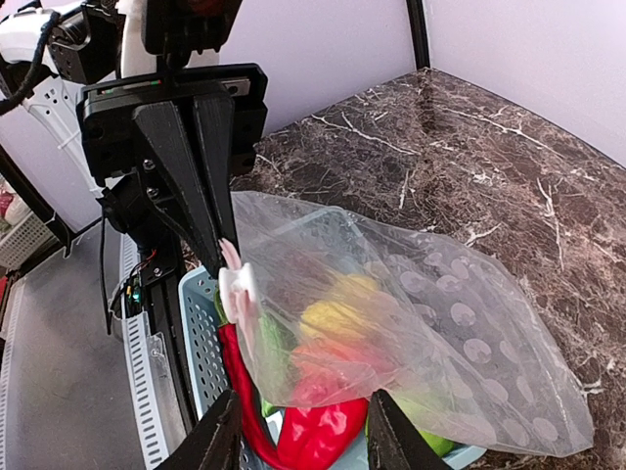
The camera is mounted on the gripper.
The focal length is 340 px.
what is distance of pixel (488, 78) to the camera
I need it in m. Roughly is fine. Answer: 0.62 meters
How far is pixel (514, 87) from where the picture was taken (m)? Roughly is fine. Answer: 0.57 meters
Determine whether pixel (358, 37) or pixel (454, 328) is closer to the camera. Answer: pixel (454, 328)
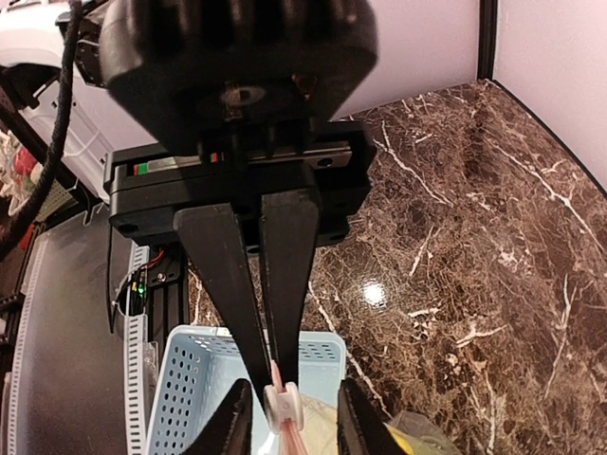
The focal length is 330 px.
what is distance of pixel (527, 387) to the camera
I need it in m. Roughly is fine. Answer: 0.28 meters
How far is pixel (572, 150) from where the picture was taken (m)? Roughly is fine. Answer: 0.44 meters
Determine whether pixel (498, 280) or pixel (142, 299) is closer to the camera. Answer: pixel (498, 280)
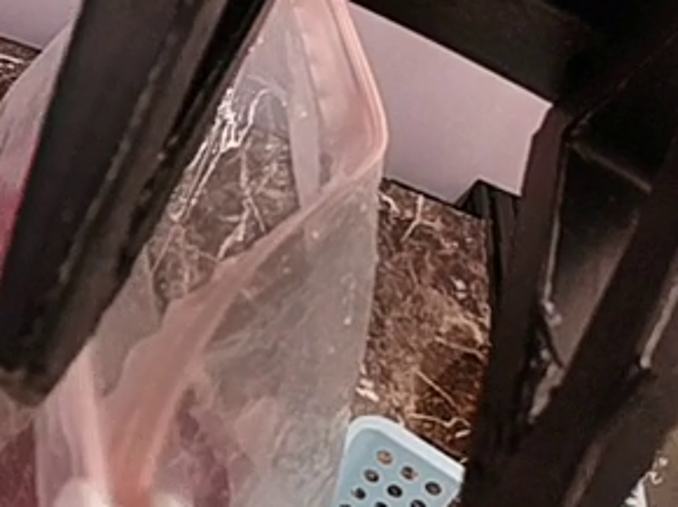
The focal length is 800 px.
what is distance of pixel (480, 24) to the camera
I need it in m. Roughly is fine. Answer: 0.11 meters
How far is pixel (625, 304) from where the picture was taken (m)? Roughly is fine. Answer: 0.06 meters
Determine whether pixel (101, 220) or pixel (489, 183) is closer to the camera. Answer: pixel (101, 220)
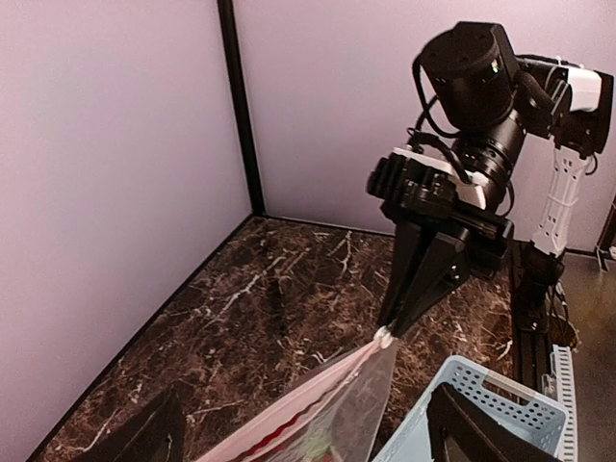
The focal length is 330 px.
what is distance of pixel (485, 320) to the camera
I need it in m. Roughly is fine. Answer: 0.56 meters
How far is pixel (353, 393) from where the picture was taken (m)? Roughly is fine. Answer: 0.21 meters
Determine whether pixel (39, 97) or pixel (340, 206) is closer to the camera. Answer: pixel (39, 97)
